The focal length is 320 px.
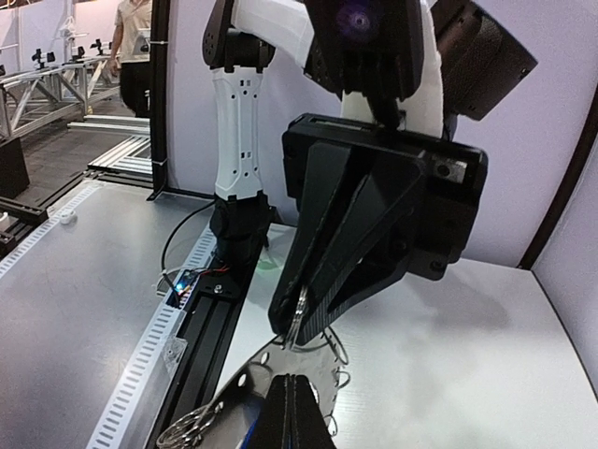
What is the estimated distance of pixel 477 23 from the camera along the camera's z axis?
0.130 m

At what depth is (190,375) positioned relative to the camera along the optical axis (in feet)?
1.248

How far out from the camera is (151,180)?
2.576 feet

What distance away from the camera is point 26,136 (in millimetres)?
2908

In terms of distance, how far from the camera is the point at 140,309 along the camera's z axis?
45.6 cm

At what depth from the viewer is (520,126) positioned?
564 millimetres

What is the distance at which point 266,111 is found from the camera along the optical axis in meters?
0.636

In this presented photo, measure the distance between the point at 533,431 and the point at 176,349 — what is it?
1.863 ft

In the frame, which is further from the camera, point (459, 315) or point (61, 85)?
point (61, 85)

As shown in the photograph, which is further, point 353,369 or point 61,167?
point 61,167

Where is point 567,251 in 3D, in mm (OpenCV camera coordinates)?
(694, 67, 591)

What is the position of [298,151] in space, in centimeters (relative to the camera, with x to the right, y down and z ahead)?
(0.4, -3.5, 15.2)

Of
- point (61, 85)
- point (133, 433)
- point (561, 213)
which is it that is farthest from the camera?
point (61, 85)

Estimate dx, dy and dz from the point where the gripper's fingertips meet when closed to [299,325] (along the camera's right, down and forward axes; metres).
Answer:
(0.002, -0.019, 0.009)

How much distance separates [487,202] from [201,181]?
0.696m

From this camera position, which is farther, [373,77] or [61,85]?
[61,85]

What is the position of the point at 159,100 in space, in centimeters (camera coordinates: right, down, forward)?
(-29.3, -27.6, 63.6)

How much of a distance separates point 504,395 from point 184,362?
19.69 inches

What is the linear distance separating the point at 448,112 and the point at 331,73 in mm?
102

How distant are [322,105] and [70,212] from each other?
2.000 feet

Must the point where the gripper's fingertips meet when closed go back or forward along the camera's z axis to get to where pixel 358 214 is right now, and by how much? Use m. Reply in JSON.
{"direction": "forward", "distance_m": 0.020}

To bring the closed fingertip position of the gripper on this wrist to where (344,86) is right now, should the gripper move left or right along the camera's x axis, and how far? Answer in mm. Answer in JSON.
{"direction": "right", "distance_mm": 20}

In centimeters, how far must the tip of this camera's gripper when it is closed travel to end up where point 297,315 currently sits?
2.4

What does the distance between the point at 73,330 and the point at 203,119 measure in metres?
0.498

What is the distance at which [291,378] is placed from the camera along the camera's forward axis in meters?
0.088

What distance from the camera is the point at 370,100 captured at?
0.129 meters

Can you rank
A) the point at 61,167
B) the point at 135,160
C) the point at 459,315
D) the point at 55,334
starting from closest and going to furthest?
1. the point at 55,334
2. the point at 459,315
3. the point at 135,160
4. the point at 61,167
